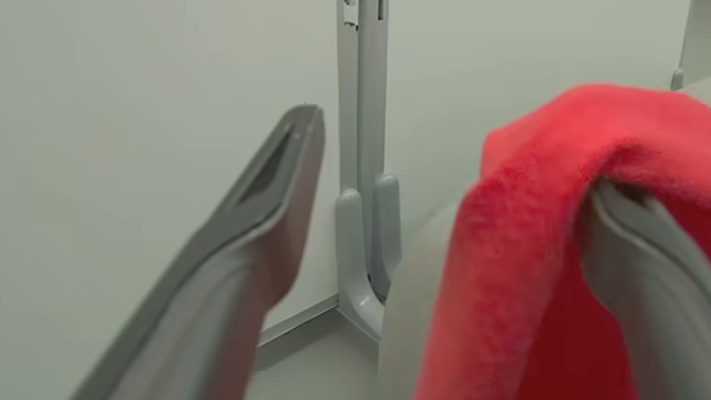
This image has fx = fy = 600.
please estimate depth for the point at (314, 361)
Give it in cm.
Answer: Approx. 93.8 cm
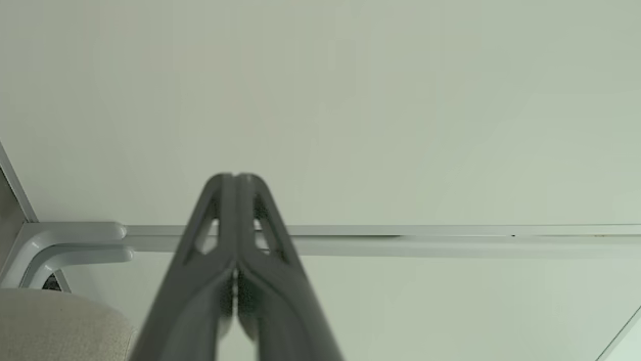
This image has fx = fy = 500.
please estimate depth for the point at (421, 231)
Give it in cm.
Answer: Approx. 97.7 cm
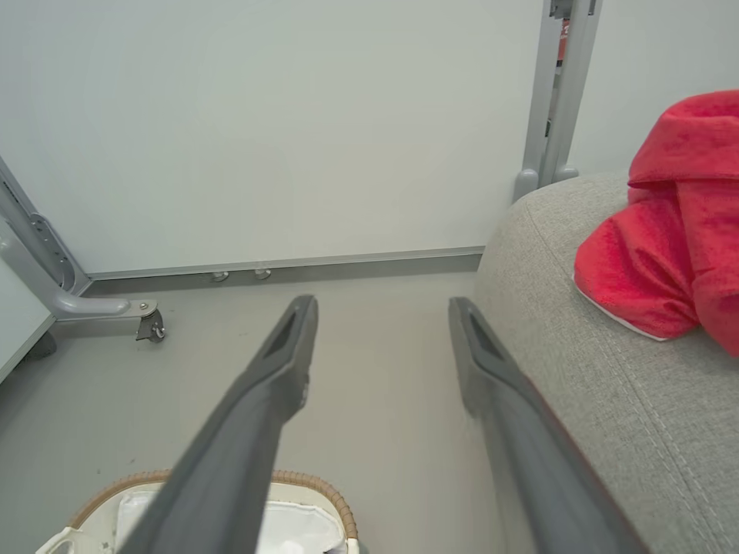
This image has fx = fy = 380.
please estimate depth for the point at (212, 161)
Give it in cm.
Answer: Approx. 73.2 cm
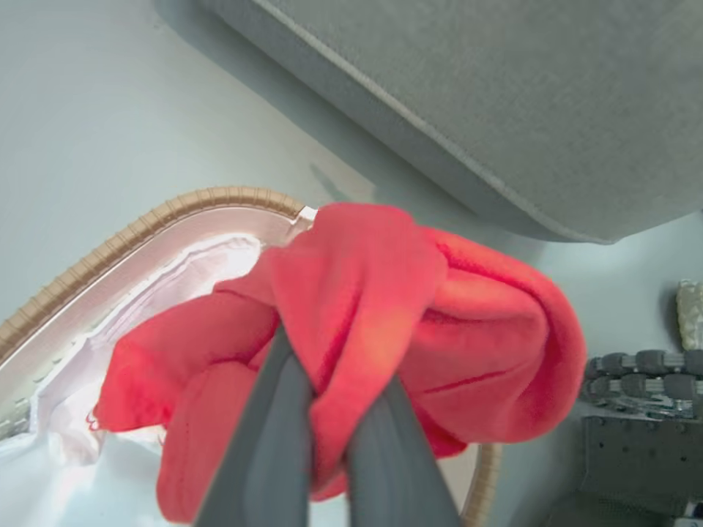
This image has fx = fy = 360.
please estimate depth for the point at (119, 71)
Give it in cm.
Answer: Approx. 39.5 cm
